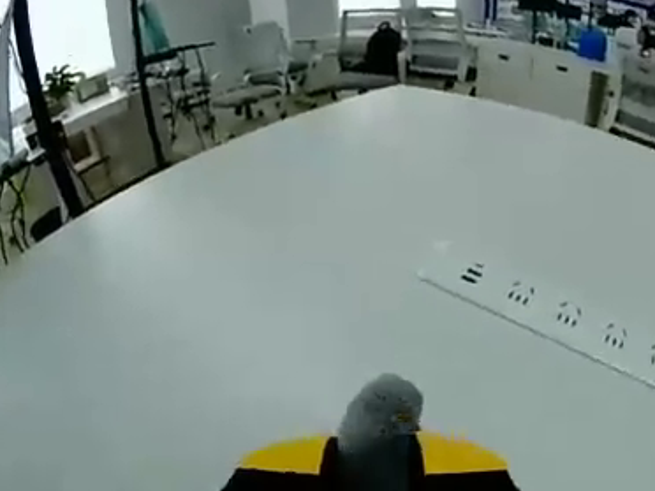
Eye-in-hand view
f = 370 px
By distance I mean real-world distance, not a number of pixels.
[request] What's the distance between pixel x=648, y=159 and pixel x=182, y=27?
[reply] around 460.8 centimeters
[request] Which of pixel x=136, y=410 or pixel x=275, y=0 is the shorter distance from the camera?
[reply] pixel x=136, y=410
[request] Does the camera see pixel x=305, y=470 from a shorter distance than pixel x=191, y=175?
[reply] yes
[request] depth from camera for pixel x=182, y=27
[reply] around 362.8 centimeters
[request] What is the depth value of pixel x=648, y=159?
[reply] around 47.3 centimeters
